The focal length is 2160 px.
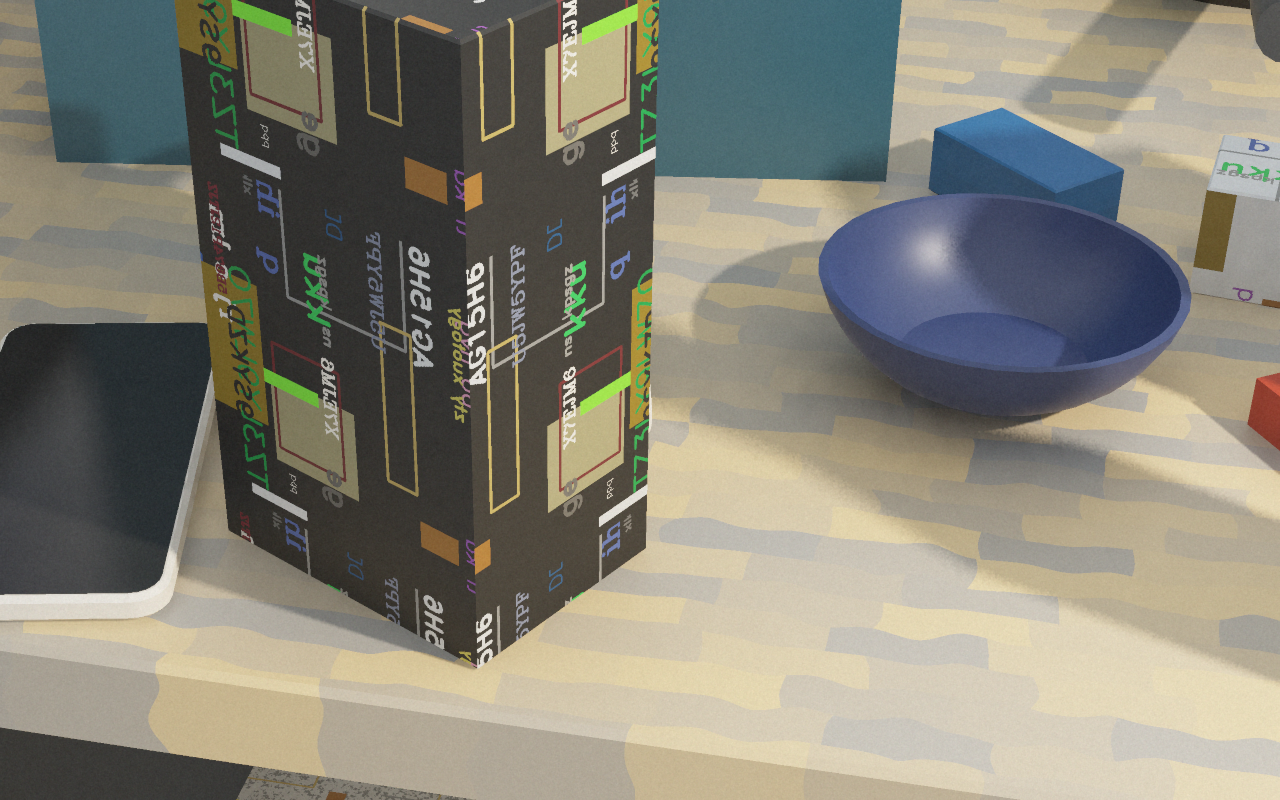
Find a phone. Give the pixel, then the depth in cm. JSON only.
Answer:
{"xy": [99, 465], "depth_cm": 60.2}

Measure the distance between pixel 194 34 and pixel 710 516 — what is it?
195 millimetres

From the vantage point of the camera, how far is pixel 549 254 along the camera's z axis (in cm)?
50.4

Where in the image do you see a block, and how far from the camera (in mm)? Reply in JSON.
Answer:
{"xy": [1021, 164], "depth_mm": 738}

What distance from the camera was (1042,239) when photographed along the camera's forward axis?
695mm

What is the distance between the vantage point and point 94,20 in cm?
75.3

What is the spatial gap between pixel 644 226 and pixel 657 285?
0.181 metres

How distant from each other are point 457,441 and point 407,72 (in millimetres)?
91

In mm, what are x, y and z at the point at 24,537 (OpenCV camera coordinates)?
(-163, 36, 572)

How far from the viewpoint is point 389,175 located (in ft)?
1.590

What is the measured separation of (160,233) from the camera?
73.7cm

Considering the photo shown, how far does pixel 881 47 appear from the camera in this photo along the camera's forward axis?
0.753m

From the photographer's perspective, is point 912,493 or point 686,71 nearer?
point 912,493

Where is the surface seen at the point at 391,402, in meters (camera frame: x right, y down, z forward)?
(-0.060, 0.001, 0.519)

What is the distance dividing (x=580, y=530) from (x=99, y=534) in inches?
5.10

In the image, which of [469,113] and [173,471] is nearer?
[469,113]

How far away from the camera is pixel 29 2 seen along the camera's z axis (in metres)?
0.910

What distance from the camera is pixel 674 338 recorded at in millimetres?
683

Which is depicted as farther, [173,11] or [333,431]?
[173,11]
